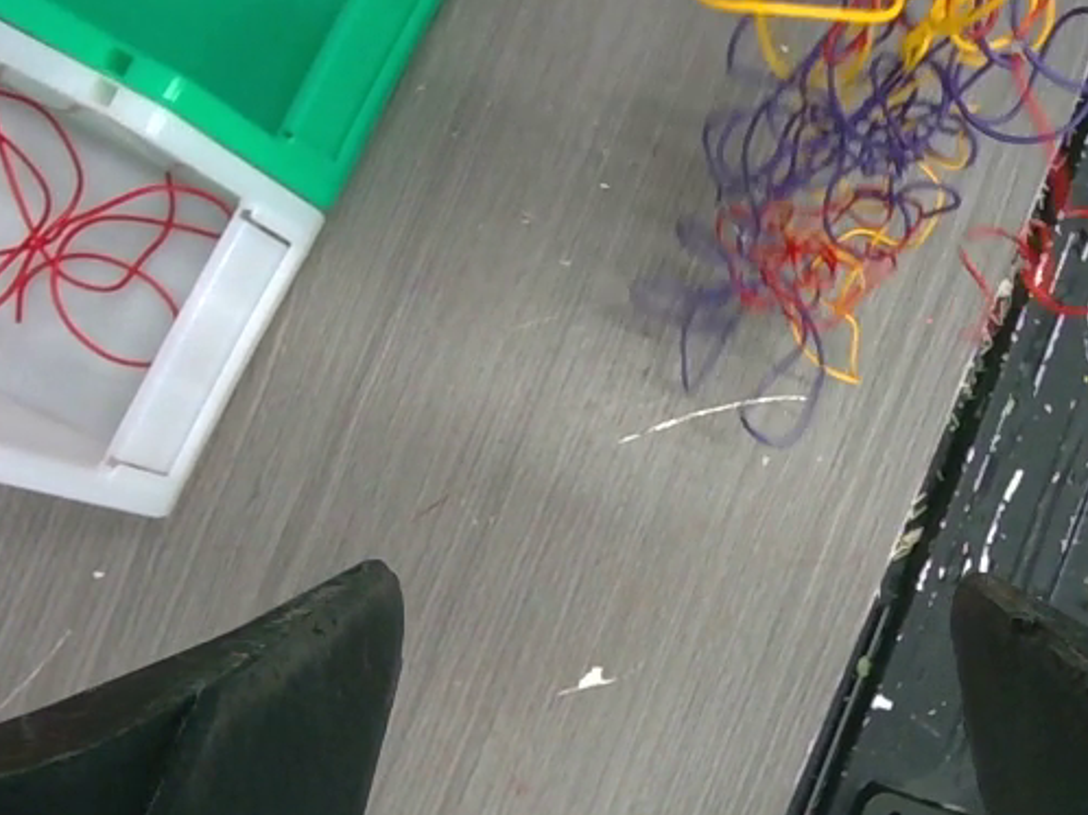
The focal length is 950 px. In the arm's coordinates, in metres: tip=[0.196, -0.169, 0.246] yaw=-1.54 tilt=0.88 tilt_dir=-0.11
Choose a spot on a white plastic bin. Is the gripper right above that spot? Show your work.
White plastic bin: pixel (42, 396)
Where the gripper would land: (582, 510)
Offset right in the picture ~ -0.195 m
Offset up in the picture ~ 0.043 m
Picture right, in the arm's axes = (cos(yaw), sin(yaw)) = (cos(-1.54), sin(-1.54)) = (0.031, -1.000)
Picture up, in the arm's axes = (-sin(yaw), cos(yaw)) = (1.000, 0.031)
Move = offset right * picture right + offset up * picture up = -0.195 * (0.031, -1.000) + 0.043 * (1.000, 0.031) = (0.037, 0.196) m
Goal = tip + move = (0.196, -0.169) + (0.037, 0.196) = (0.233, 0.027) m
Distance to move = sqrt(0.037**2 + 0.196**2) = 0.199 m
Lined up (within 0.02 m)? 0.199 >= 0.02, so no
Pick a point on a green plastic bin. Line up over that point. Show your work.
Green plastic bin: pixel (261, 31)
Where the gripper would land: (582, 510)
Offset right in the picture ~ -0.120 m
Offset up in the picture ~ 0.179 m
Picture right, in the arm's axes = (cos(yaw), sin(yaw)) = (cos(-1.54), sin(-1.54)) = (0.031, -1.000)
Picture up, in the arm's axes = (-sin(yaw), cos(yaw)) = (1.000, 0.031)
Move = offset right * picture right + offset up * picture up = -0.120 * (0.031, -1.000) + 0.179 * (1.000, 0.031) = (0.175, 0.126) m
Goal = tip + move = (0.196, -0.169) + (0.175, 0.126) = (0.371, -0.043) m
Distance to move = sqrt(0.175**2 + 0.126**2) = 0.216 m
Lined up to begin with (within 0.02 m)? 0.216 >= 0.02, so no
